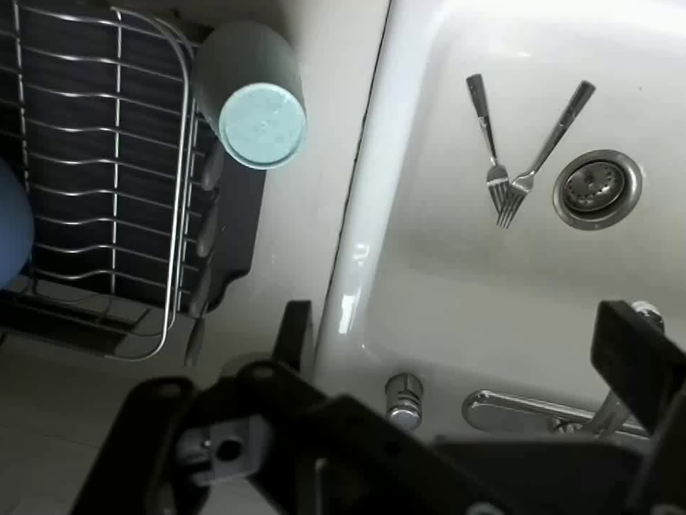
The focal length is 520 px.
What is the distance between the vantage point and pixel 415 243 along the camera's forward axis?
749mm

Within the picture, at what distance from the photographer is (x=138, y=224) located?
0.53 m

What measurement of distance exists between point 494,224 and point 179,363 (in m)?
0.46

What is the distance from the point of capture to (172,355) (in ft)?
2.14

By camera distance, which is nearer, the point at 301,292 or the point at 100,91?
the point at 100,91

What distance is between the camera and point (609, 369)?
14.9 centimetres

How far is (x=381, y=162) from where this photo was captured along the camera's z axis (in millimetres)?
517

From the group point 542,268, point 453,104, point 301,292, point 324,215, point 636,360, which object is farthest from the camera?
point 542,268

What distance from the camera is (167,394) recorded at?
10.6cm

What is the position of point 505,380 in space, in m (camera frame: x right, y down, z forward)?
(0.200, 0.152, 0.640)

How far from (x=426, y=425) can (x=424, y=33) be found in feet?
1.52

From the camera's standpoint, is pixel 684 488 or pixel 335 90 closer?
pixel 684 488

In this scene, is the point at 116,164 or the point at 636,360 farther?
the point at 116,164

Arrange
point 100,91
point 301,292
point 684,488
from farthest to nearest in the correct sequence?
point 301,292, point 100,91, point 684,488

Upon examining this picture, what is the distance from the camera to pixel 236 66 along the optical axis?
0.35 meters

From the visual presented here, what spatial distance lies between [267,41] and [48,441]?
0.54 m

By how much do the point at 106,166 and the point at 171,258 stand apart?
0.363 ft

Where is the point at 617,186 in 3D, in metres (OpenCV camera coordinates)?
(0.371, -0.096, 0.702)

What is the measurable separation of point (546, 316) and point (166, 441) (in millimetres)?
732

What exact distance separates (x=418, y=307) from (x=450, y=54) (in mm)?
328

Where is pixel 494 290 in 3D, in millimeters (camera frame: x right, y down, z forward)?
(220, 47, 758)

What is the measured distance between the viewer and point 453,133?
2.247ft

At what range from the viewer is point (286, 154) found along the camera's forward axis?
1.134ft
